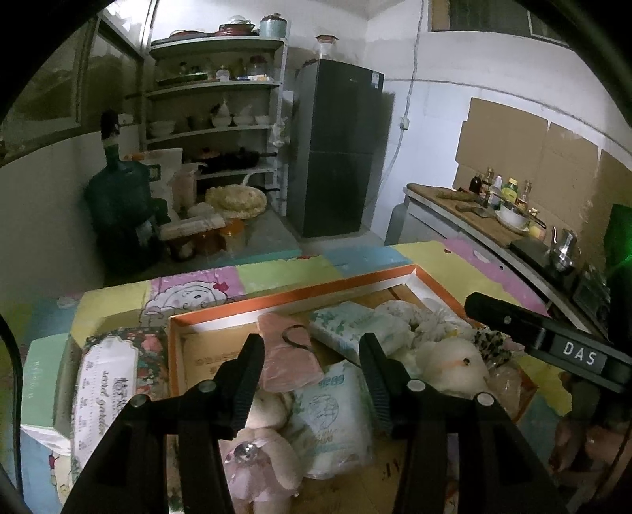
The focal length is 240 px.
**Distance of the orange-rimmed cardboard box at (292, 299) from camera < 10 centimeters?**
No

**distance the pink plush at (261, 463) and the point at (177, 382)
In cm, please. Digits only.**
9.2

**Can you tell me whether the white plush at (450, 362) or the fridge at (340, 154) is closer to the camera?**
white plush

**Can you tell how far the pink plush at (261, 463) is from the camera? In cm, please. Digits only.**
10.9

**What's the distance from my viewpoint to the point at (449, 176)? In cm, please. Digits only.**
134.9

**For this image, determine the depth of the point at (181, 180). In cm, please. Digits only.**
102.4

